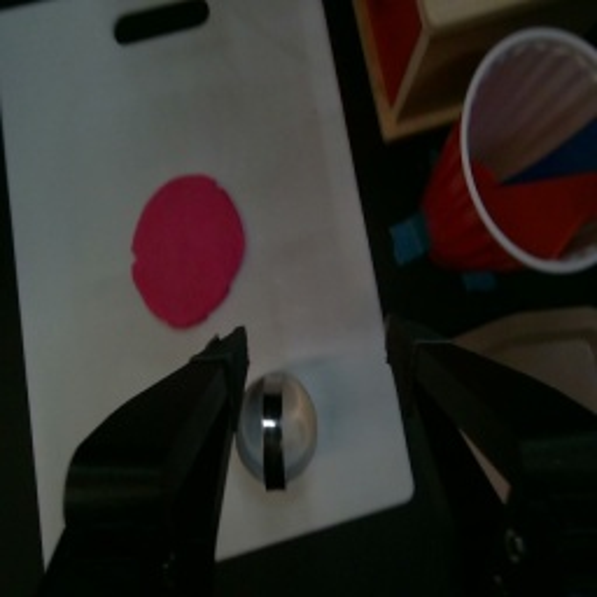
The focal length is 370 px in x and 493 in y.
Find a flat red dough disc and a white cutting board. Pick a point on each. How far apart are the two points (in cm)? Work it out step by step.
Flat red dough disc: pixel (187, 246), depth ≈ 26.9 cm
White cutting board: pixel (257, 143), depth ≈ 27.7 cm
Offset in the image plane ≈ 7.8 cm
Depth offset = 27.7 - 26.9 = 0.8 cm
Total distance = √(offset in the image plane² + depth offset²) = √(7.8² + 0.8²) = 7.8 cm
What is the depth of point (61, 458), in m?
0.26
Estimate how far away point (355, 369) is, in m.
0.27
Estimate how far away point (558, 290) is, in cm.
28.2
